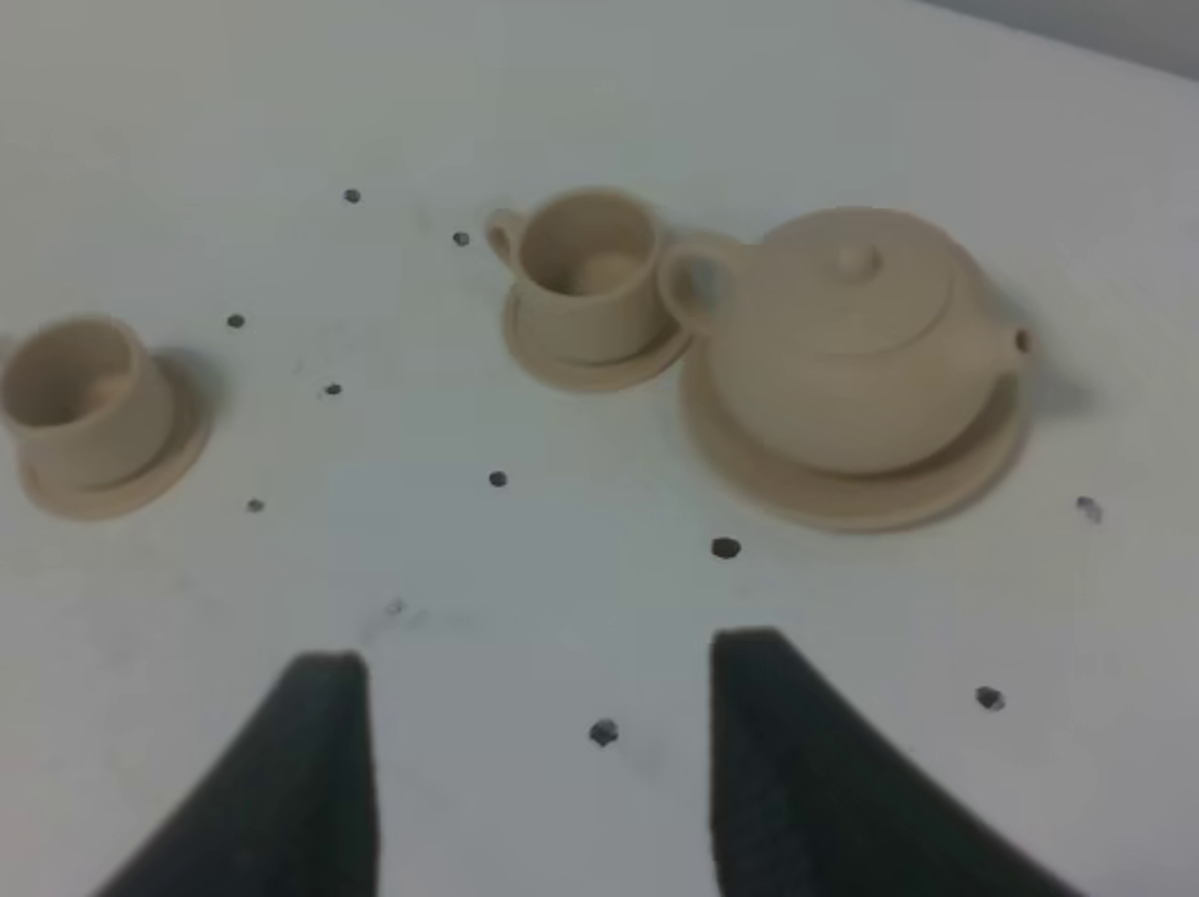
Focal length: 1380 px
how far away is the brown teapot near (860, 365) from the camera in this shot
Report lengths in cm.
40.0 cm
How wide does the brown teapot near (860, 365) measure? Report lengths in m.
0.084 m
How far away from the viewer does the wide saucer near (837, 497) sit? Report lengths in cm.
43.4 cm
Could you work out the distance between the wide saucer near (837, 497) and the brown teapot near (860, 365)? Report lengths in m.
0.054 m
